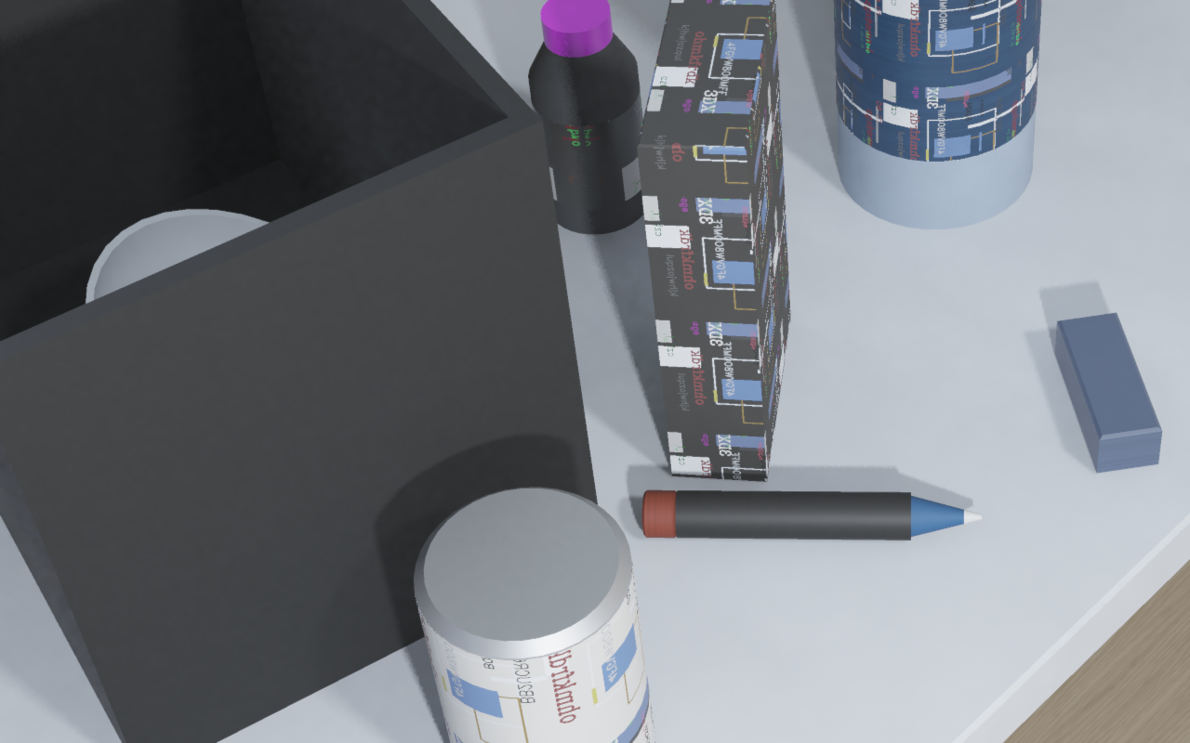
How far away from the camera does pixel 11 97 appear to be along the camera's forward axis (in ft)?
3.309

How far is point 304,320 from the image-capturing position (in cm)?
76.7

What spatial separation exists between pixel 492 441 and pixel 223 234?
0.623 feet

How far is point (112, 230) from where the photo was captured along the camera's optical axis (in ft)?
3.545

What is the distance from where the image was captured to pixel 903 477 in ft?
3.067

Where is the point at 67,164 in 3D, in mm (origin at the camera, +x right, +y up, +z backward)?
(-237, 93, -1045)

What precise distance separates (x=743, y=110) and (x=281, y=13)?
25.0cm

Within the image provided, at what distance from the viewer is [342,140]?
0.984m

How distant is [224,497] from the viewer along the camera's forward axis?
798 mm

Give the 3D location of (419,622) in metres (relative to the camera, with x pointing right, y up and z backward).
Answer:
(-0.067, -0.097, -0.895)

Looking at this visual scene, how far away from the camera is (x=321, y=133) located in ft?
3.322

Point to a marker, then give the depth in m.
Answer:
(795,514), 0.905 m

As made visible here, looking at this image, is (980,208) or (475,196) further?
(980,208)

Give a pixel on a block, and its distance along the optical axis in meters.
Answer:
[1107, 393], 0.926 meters

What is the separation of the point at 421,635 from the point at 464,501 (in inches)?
2.66

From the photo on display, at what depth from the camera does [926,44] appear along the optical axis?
96.0 cm

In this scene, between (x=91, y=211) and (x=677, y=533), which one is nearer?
(x=677, y=533)

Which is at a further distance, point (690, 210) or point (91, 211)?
point (91, 211)
